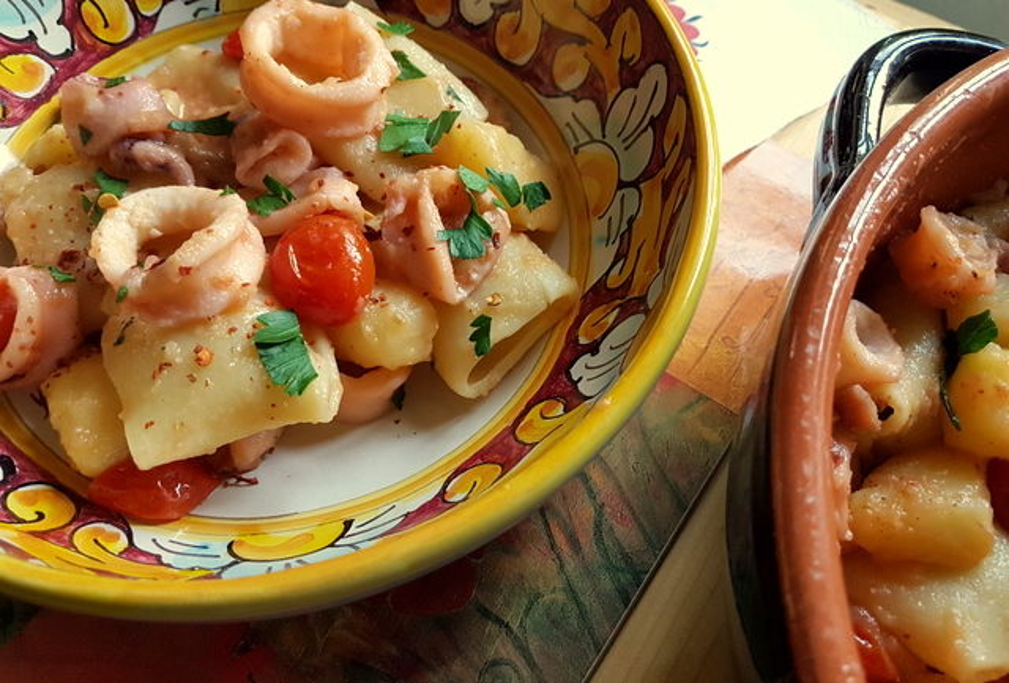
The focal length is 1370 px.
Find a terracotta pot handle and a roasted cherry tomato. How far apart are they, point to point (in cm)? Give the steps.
Terracotta pot handle: pixel (885, 87), depth: about 26.9 cm
Roasted cherry tomato: pixel (155, 489), depth: about 27.4 cm
Difference in the image plane: about 16.5 cm
Depth difference = 27.4 - 26.9 = 0.5 cm
Total distance = sqrt(difference in the image plane^2 + depth difference^2) = sqrt(16.5^2 + 0.5^2) = 16.5 cm
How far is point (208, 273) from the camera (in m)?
0.273
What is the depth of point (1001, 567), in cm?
24.3
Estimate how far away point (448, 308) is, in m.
0.296
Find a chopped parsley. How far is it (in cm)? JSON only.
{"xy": [962, 347], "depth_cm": 25.9}
